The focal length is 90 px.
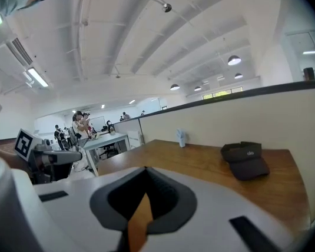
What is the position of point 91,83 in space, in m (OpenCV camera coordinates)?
(-3.014, -1.977, 3.190)

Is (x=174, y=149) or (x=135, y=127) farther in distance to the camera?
(x=135, y=127)

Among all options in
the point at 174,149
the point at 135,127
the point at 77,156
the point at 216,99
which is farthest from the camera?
the point at 135,127

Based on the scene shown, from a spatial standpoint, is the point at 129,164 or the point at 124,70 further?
the point at 124,70

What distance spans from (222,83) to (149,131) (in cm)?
625.2

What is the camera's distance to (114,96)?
12.726 feet

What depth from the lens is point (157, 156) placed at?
0.551m

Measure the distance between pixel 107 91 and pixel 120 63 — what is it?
144.6cm

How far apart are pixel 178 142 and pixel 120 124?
1.524 m

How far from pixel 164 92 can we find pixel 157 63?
2.002 metres

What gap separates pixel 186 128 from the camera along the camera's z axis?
630 mm

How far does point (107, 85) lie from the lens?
3649mm

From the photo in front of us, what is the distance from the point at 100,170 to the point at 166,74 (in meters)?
6.022

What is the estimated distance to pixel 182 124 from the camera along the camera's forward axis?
643 mm

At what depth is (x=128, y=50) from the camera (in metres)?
2.628

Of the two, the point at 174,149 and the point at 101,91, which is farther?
the point at 101,91

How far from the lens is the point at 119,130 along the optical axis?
79.93 inches

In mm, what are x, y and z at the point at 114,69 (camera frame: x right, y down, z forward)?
(-1947, -2616, 3378)

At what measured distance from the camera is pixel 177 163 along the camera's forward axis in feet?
1.402

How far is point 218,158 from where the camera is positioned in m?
0.378

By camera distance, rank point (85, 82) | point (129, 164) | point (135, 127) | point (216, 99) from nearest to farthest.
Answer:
point (216, 99), point (129, 164), point (135, 127), point (85, 82)

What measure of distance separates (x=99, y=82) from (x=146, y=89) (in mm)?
2595

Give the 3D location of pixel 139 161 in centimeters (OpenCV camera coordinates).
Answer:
(-10.9, 22.1, 52.0)
